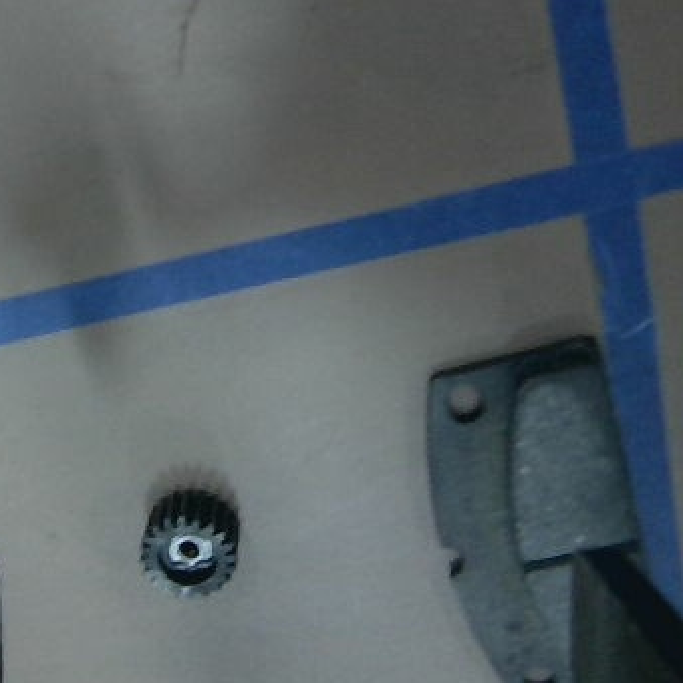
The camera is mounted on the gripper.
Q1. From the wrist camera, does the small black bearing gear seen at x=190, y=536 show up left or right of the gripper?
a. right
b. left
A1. b

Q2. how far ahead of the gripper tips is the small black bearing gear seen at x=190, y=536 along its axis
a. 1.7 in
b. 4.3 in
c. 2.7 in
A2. a

